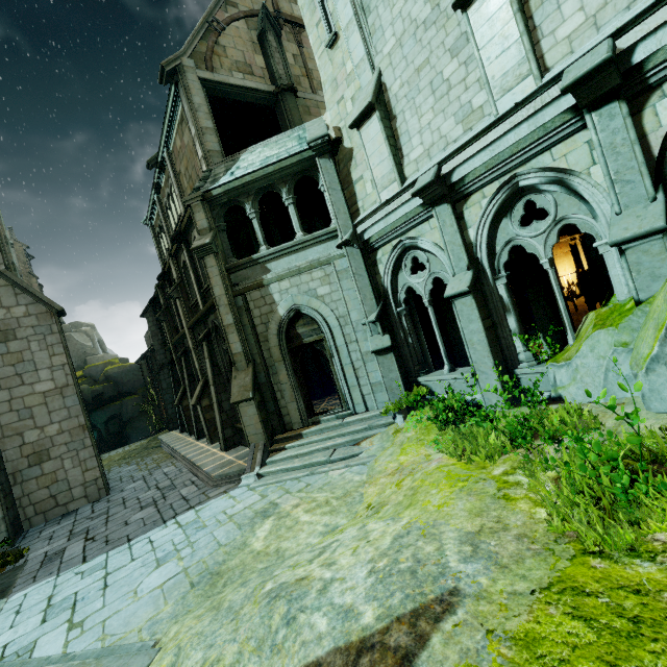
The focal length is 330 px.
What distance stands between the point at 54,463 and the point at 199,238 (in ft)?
32.8

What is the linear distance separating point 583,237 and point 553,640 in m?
11.8

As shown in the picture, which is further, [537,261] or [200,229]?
[200,229]

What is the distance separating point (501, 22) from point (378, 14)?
4.17m

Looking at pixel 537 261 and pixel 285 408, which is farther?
pixel 285 408

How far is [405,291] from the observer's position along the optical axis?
10.1 meters

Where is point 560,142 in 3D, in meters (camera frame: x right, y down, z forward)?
(4.09, -3.45, 6.02)

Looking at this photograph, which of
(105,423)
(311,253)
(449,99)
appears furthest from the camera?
(105,423)

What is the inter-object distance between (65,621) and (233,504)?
11.5 feet

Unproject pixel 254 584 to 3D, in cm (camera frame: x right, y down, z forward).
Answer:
(-112, 358, 476)

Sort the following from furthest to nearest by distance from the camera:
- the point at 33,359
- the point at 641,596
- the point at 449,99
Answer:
1. the point at 33,359
2. the point at 449,99
3. the point at 641,596

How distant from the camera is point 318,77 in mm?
16891

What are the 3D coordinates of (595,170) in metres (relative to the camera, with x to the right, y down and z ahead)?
(4.53, -2.82, 5.76)

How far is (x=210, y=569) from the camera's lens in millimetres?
5988

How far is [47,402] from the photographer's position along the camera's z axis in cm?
1259

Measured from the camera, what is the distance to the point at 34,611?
20.9 feet

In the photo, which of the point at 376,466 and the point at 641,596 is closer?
the point at 641,596

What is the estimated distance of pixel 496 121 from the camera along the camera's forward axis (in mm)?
6438

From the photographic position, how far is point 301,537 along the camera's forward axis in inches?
241

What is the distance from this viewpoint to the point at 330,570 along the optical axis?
13.4ft

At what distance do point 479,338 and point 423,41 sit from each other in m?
7.01

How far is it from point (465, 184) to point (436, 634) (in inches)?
302

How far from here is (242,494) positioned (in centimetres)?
899
